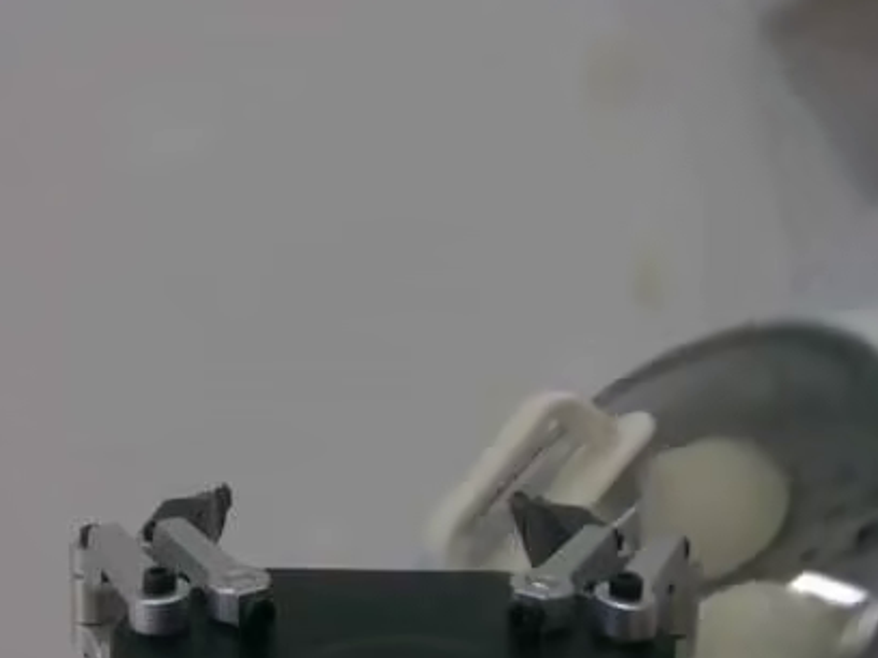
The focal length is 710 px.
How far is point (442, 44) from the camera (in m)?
0.733
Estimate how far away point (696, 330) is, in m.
0.760
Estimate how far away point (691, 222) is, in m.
0.774
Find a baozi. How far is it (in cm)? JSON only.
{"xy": [715, 508], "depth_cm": 39.5}
